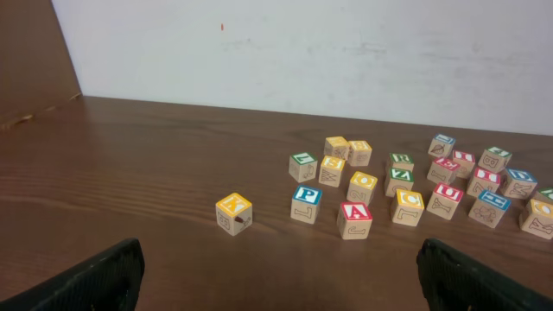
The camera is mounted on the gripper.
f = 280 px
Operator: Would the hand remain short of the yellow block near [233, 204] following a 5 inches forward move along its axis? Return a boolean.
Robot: True
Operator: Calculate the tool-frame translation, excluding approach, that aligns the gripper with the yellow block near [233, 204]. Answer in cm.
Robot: Left: 4.9 centimeters, down: 11.3 centimeters
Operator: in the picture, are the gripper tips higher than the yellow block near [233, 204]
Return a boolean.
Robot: False
